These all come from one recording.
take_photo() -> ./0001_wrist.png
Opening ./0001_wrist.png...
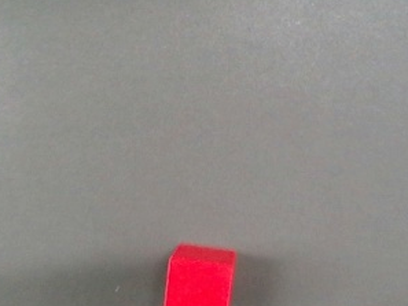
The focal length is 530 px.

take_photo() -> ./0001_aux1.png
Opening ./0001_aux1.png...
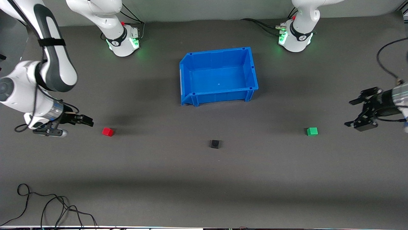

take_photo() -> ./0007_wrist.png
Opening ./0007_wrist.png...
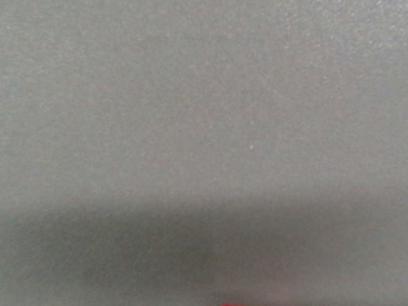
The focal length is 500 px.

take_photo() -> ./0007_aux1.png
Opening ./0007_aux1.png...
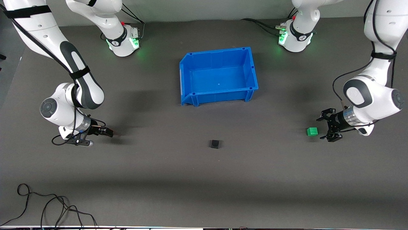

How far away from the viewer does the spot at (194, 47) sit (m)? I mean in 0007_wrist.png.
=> The spot at (194, 47) sits about 0.175 meters away.
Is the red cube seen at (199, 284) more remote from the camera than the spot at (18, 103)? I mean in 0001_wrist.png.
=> no
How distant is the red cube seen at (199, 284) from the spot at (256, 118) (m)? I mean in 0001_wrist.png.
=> Looks like 0.100 meters.
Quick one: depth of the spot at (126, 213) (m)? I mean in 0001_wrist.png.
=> Its depth is about 0.317 meters.
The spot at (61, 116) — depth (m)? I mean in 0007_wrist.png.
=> Roughly 0.184 meters.
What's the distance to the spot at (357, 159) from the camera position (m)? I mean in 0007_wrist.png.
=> Maybe 0.169 meters.
